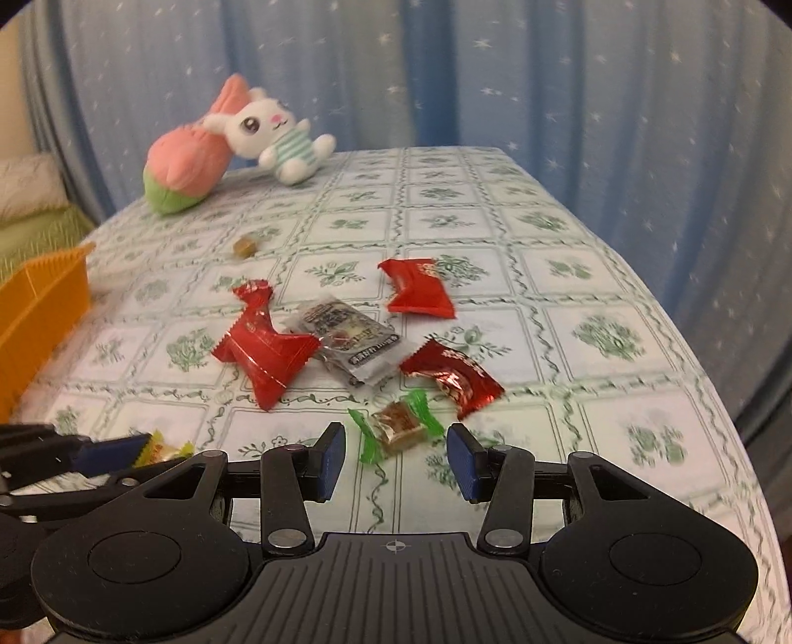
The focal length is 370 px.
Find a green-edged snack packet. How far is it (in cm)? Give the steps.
Position in the image: (405, 423)
Opposite edges: (362, 436), (432, 415)
Size in the image = √((432 − 362)² + (436 − 415)²) = 73 px
Actual size ≈ 3.7 cm
Depth = focal length × actual size ÷ size in the image = 370 × 3.7 ÷ 73 = 18.8 cm
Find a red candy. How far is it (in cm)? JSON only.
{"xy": [419, 287], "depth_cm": 25.9}
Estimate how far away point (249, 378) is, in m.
0.210
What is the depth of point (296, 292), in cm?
29.5
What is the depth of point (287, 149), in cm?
48.0
